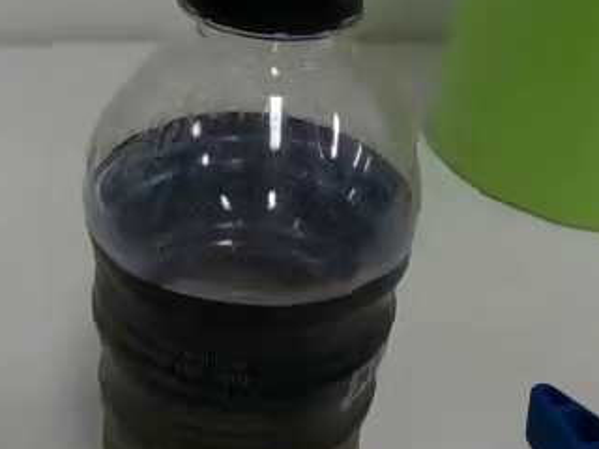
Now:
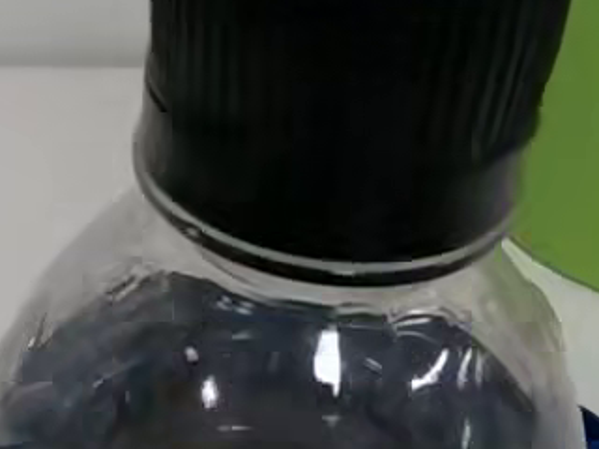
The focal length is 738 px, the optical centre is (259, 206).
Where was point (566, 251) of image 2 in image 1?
[501, 181]
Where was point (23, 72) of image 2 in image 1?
[48, 47]
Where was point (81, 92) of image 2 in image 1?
[98, 64]
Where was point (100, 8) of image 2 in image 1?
out of view
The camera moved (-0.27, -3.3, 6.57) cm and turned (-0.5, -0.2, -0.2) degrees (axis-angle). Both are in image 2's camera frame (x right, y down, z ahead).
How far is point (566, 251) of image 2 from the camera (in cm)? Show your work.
In image 1: (501, 181)
Lens distortion: small
Without the rotation = (501, 181) rotated by (0.5, 0.2, 0.2) degrees = (504, 175)
Shift in y = 175 - 251 = -76 px
Pixels from centre = 175 - 206 = -31 px
Depth = (focal length * move down - pixels from centre * move ahead) / shift = (738 * (-3.3) - (-31) * 6.57) / (-76) = (-2435.4 - (-203.67)) / (-76) = -2231.73 / (-76) = 29.4 cm
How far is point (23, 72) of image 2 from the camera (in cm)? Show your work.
In image 1: (48, 47)
Lens distortion: small
Without the rotation = (48, 47) rotated by (0.5, 0.2, 0.2) degrees = (51, 40)
Shift in y = 40 - 72 = -32 px
Pixels from centre = 40 - 206 = -166 px
Depth = (focal length * move down - pixels from centre * move ahead) / shift = (738 * (-3.3) - (-166) * 6.57) / (-32) = (-2435.4 - (-1090.62)) / (-32) = -1344.78 / (-32) = 42.0 cm
